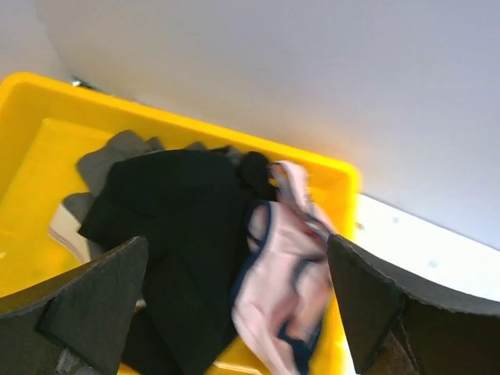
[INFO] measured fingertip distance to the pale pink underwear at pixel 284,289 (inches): 6.1
